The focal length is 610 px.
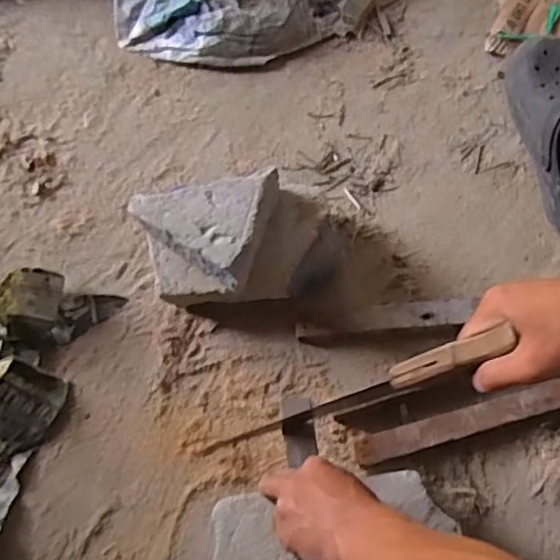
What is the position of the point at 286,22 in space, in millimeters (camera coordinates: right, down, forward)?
(13, -346, 843)

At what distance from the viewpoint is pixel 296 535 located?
48.0 cm

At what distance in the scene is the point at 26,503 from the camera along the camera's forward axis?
0.697 meters

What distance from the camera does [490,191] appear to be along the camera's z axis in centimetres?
74.7

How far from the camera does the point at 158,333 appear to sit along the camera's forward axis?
29.12 inches

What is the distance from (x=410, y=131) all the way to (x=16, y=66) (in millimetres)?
540

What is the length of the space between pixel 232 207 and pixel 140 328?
0.213m

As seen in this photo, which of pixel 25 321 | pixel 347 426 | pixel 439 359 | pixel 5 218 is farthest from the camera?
pixel 5 218

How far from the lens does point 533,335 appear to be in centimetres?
37.0

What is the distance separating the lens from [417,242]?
0.739 meters

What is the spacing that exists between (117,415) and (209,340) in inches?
5.05

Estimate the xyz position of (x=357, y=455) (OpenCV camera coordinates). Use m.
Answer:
(0.084, 0.187, 0.637)

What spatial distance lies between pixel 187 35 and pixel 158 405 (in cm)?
48.7

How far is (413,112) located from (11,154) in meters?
0.520

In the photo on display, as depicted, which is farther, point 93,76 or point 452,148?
point 93,76

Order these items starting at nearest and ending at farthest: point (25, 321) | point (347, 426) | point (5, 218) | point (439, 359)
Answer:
point (439, 359), point (347, 426), point (25, 321), point (5, 218)

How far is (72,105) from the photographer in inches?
34.54

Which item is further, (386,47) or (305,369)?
(386,47)

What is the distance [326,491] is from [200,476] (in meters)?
0.232

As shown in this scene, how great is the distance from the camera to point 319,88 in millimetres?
831

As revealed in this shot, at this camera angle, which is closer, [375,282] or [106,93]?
[375,282]

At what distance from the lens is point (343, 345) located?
69.6 cm

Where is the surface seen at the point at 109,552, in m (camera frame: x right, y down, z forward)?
(-0.173, 0.285, 0.667)
